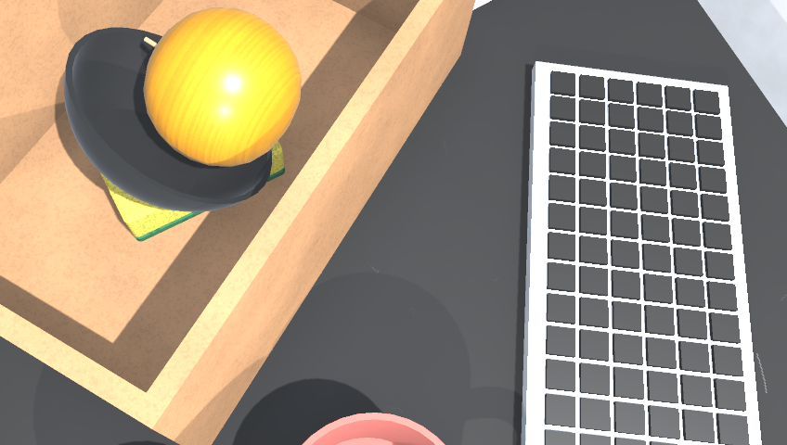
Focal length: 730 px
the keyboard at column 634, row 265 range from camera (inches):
16.9
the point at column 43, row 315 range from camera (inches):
15.9
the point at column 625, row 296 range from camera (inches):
16.6
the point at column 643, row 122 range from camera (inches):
18.4
